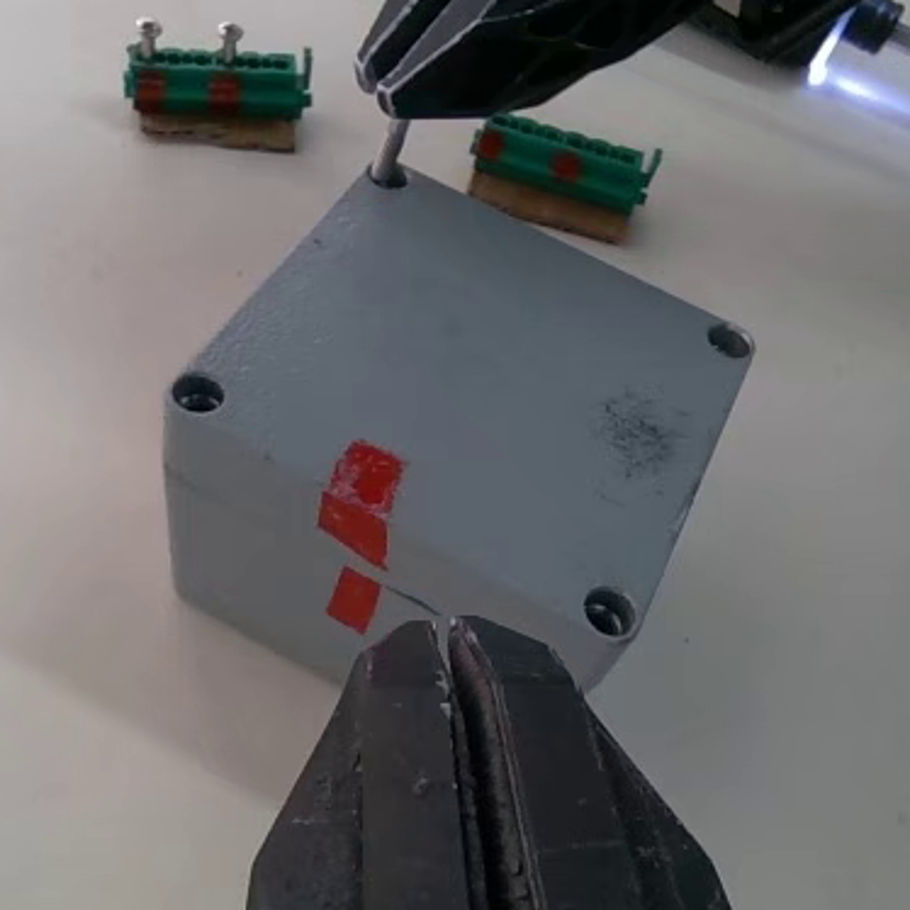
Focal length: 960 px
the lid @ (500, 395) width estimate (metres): 0.076
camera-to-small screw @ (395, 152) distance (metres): 0.171
